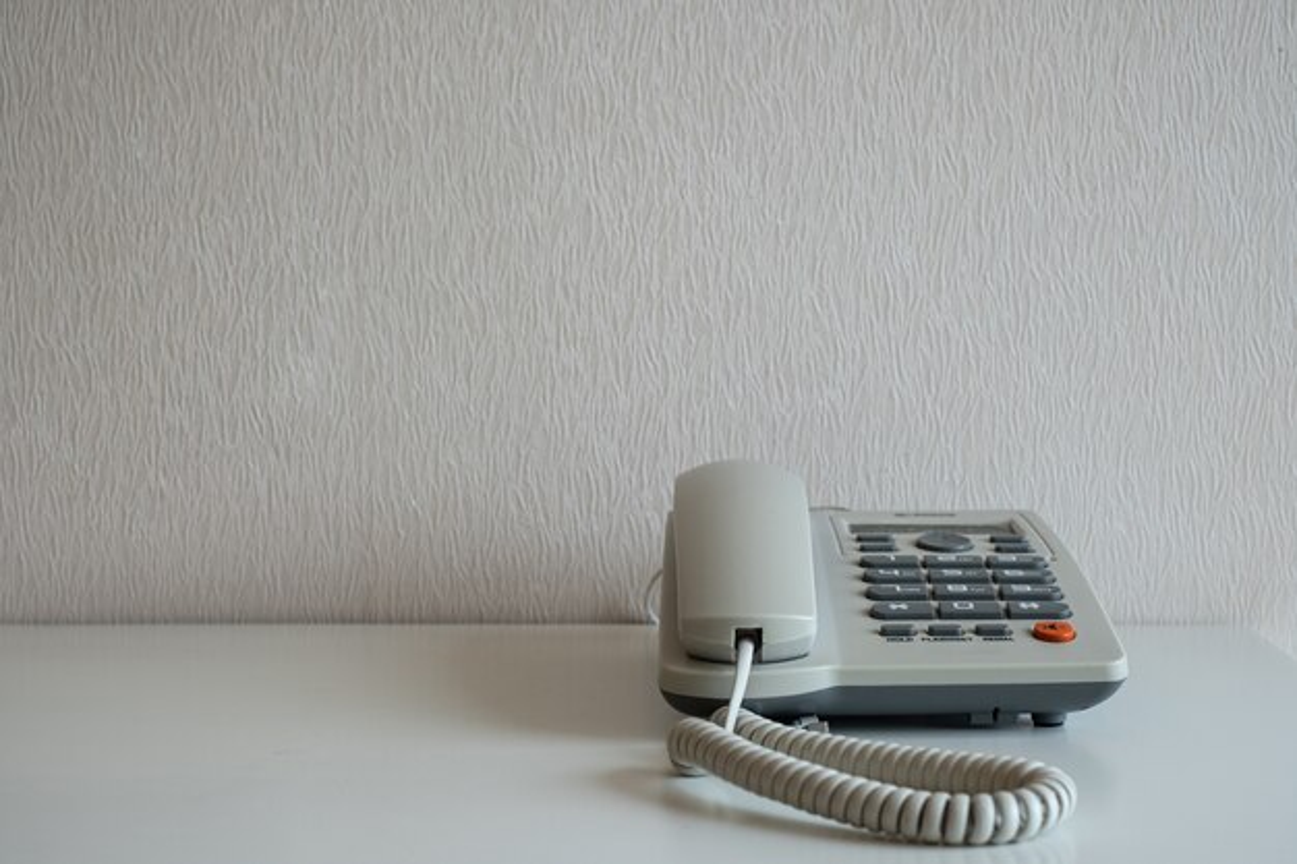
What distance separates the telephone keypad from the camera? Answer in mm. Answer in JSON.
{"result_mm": 992}
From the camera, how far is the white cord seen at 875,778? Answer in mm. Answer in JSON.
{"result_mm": 900}
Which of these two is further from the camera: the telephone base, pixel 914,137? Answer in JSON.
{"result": "pixel 914,137"}
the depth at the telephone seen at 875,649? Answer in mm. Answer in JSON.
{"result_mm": 957}
